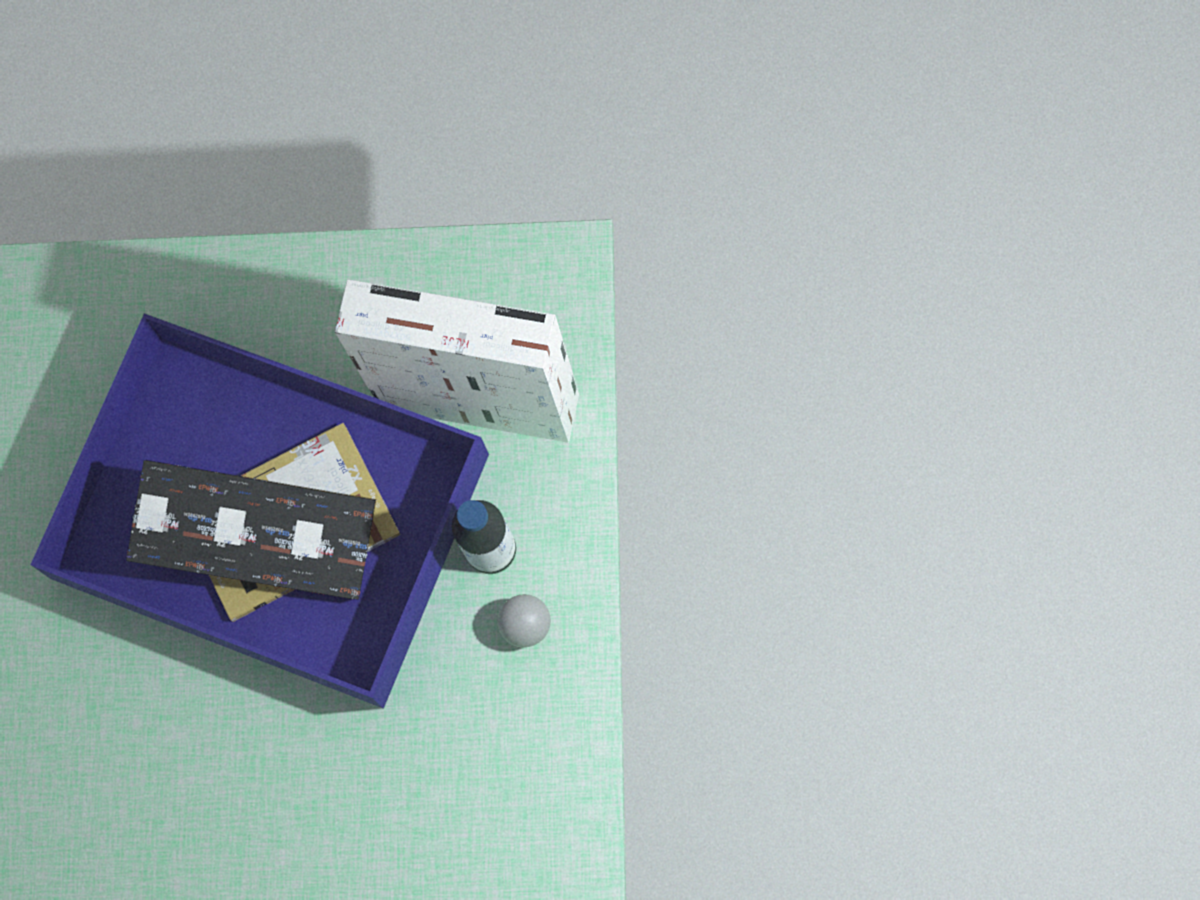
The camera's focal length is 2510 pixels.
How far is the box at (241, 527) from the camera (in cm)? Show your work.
Actual size ~ 24.9 cm
Edges: (135, 510), (367, 549)
Size in pixels = sqrt((367 - 135)**2 + (549 - 510)**2) = 235 px
Distance = focal length * actual size / size in pixels = 2510 * 24.9 / 235 = 266.0 cm
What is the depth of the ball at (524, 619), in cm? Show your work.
Actual size ~ 5.6 cm
Edges: (505, 639), (542, 602)
Size in pixels = sqrt((542 - 505)**2 + (639 - 602)**2) = 52 px
Distance = focal length * actual size / size in pixels = 2510 * 5.6 / 52 = 270.3 cm
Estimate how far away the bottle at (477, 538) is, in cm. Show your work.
Actual size ~ 5.2 cm
Edges: (461, 547), (506, 525)
Size in pixels = sqrt((506 - 461)**2 + (547 - 525)**2) = 50 px
Distance = focal length * actual size / size in pixels = 2510 * 5.2 / 50 = 261.0 cm
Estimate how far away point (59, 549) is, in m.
2.726
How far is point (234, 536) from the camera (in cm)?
267.3
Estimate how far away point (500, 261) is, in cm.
279.8
